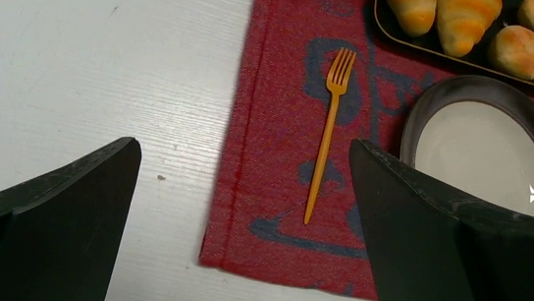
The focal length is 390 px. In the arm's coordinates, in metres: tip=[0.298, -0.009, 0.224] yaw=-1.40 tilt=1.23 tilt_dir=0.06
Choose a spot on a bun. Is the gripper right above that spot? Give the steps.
Bun: at (517, 53)
Where the gripper would land: (184, 197)
Offset right in the image ≈ 0.356 m
Offset up in the image ≈ 0.162 m
Image right, in the arm's axes = (cos(yaw), sin(yaw)) = (cos(-1.40), sin(-1.40)) = (0.170, -0.985)
Image up, in the arm's axes = (-sin(yaw), cos(yaw)) = (0.985, 0.170)
Move = offset right × image right + offset up × image up = 0.356 × (0.170, -0.985) + 0.162 × (0.985, 0.170) = (0.220, -0.323) m
Goal = tip + move = (0.298, -0.009) + (0.220, -0.323) = (0.518, -0.332) m
Distance to move = √(0.220² + (-0.323)²) = 0.391 m
Lined up (within 0.02 m)? 0.391 ≥ 0.02, so no
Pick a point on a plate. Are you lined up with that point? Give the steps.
Plate: at (476, 135)
Where the gripper would land: (184, 197)
Offset right in the image ≈ 0.310 m
Offset up in the image ≈ 0.072 m
Image right, in the arm's axes = (cos(yaw), sin(yaw)) = (cos(-1.40), sin(-1.40)) = (0.170, -0.985)
Image up, in the arm's axes = (-sin(yaw), cos(yaw)) = (0.985, 0.170)
Move = offset right × image right + offset up × image up = 0.310 × (0.170, -0.985) + 0.072 × (0.985, 0.170) = (0.124, -0.293) m
Goal = tip + move = (0.298, -0.009) + (0.124, -0.293) = (0.422, -0.302) m
Distance to move = √(0.124² + (-0.293)²) = 0.318 m
Lined up (within 0.02 m)? 0.318 ≥ 0.02, so no
